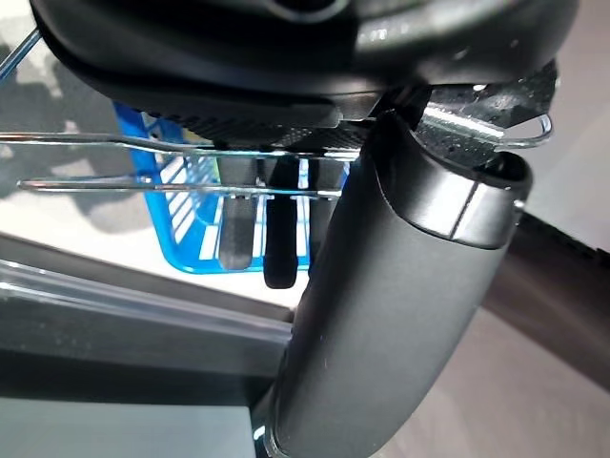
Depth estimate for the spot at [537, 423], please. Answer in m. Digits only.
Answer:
0.586
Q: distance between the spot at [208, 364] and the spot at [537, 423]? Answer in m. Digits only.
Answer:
0.712
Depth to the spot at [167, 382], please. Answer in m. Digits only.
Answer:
0.763
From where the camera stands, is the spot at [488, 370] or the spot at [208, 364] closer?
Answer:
spot at [488, 370]
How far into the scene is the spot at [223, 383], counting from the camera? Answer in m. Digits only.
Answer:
0.838
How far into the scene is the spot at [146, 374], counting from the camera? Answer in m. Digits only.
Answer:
0.725
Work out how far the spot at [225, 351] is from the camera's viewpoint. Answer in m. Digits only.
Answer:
0.772
